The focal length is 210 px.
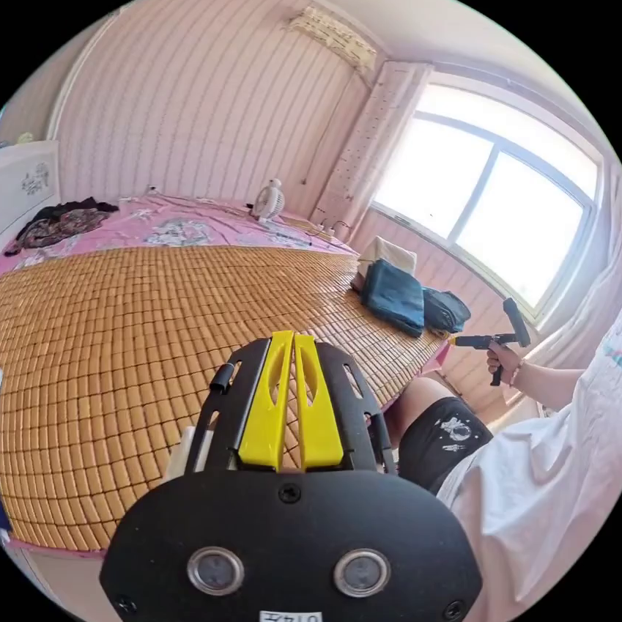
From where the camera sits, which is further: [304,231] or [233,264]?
[304,231]

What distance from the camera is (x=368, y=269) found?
862 millimetres

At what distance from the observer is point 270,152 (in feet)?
5.35

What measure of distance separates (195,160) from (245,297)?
1628 millimetres

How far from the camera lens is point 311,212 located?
2349 millimetres

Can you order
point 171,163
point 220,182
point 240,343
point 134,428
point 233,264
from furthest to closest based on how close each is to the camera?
point 220,182
point 171,163
point 233,264
point 240,343
point 134,428

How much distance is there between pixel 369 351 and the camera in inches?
23.58

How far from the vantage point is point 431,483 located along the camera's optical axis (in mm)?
238

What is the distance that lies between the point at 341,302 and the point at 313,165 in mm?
1950

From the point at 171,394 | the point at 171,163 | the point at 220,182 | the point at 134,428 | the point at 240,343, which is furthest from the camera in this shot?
the point at 220,182

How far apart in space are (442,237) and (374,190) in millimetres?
798

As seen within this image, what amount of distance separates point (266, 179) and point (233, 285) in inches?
67.58

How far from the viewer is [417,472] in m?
0.28

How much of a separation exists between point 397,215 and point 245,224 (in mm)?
1517

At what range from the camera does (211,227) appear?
96.2 centimetres

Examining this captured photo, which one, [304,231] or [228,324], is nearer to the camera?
[228,324]

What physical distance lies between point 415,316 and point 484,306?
1125 millimetres

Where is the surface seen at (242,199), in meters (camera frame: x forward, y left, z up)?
(1.792, 0.648, 1.093)

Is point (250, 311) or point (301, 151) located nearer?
point (250, 311)

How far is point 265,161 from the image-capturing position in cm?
167.2

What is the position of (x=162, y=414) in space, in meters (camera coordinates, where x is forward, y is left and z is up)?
(0.245, 0.234, -0.158)

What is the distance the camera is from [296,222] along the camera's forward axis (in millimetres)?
1665

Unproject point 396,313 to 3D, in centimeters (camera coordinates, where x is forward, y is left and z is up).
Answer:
(75.3, -32.6, -0.4)
